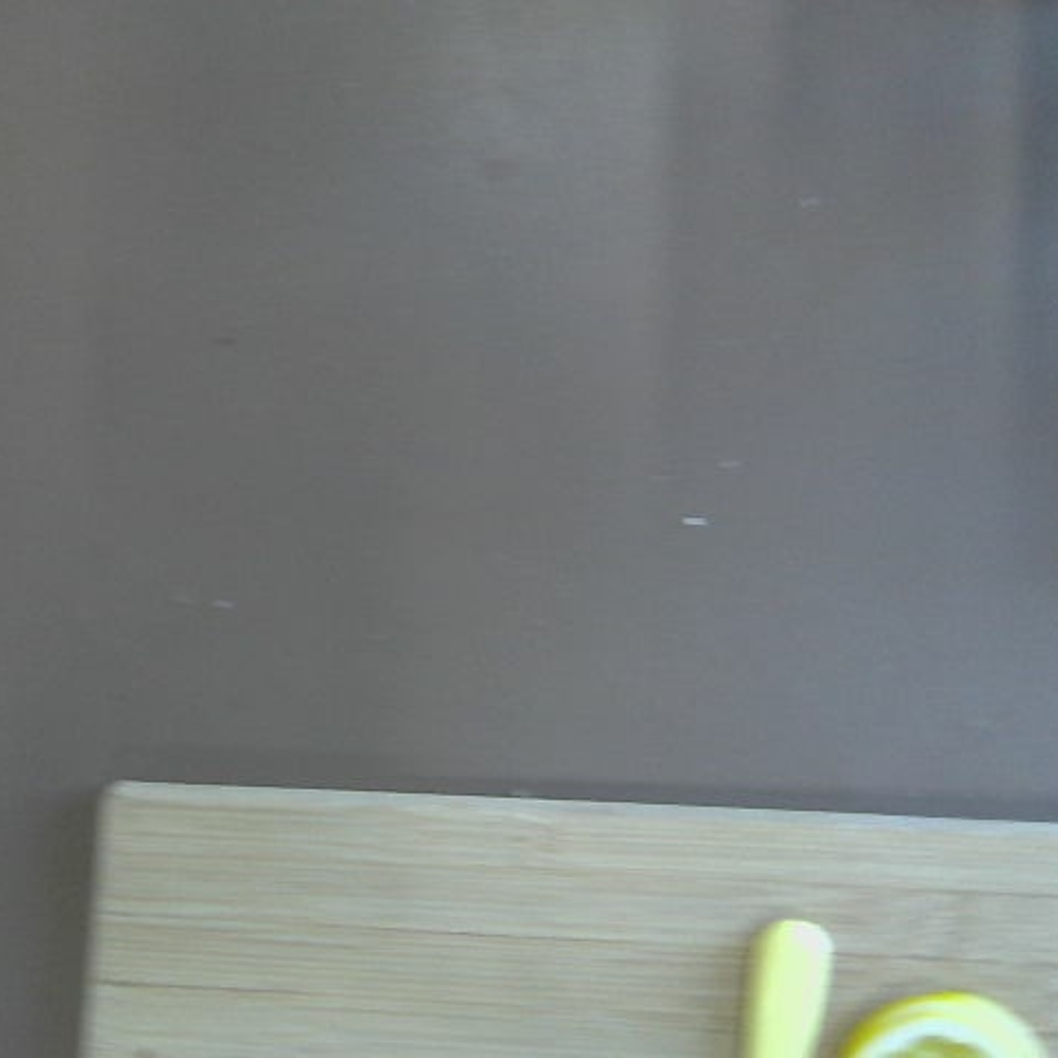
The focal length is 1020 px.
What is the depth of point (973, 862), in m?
0.33
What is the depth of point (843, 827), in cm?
33.3
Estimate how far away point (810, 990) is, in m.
0.32
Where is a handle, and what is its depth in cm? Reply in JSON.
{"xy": [787, 990], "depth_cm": 32.2}
